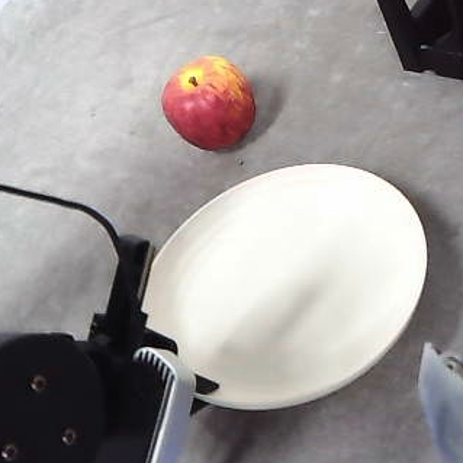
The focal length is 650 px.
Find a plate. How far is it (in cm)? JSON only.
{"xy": [285, 288], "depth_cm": 44.8}
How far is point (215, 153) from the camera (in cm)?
56.5
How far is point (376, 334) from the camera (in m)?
0.39
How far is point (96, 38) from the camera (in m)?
0.76
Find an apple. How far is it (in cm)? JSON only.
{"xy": [208, 103], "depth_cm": 51.7}
